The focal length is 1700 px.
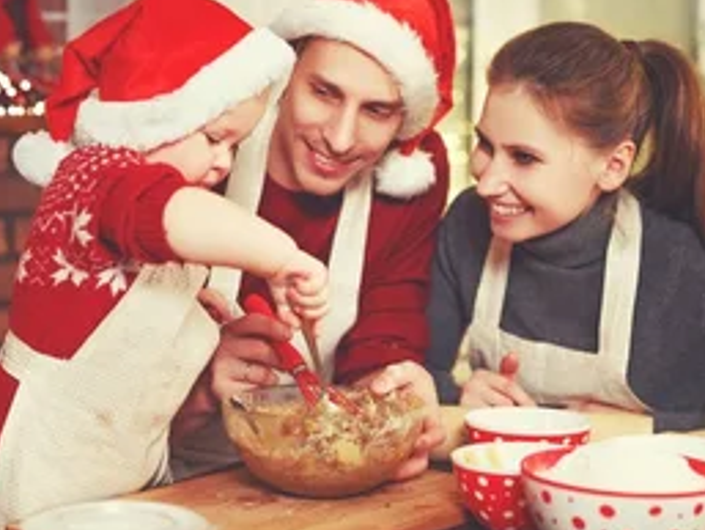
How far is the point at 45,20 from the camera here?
11.5 feet

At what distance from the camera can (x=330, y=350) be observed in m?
2.13

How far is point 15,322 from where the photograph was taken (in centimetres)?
164

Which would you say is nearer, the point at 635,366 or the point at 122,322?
the point at 122,322

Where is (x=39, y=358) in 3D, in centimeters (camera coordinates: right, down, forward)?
(-30, 9, 161)

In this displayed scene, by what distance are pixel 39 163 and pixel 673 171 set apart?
743 millimetres

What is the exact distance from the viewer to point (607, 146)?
197 centimetres

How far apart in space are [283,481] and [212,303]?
35cm

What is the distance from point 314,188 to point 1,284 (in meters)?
1.52

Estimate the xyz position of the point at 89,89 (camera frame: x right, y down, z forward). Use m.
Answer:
(-0.29, -0.19, 1.87)

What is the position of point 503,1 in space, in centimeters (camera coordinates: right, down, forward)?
(34, -60, 392)

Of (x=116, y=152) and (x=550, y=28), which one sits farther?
(x=550, y=28)

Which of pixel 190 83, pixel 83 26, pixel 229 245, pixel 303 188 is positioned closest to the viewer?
pixel 229 245

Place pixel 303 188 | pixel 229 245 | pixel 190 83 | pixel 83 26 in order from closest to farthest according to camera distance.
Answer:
pixel 229 245
pixel 190 83
pixel 303 188
pixel 83 26

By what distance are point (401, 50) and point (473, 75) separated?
195cm

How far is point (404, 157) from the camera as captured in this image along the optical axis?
211cm

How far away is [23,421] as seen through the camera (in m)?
1.61

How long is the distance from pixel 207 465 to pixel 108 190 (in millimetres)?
697

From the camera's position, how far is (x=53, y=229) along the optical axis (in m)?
1.58

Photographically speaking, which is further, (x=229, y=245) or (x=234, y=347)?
(x=234, y=347)

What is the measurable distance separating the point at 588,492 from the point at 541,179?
72 centimetres

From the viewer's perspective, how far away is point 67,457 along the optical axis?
162 cm

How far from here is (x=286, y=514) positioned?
1.48 metres
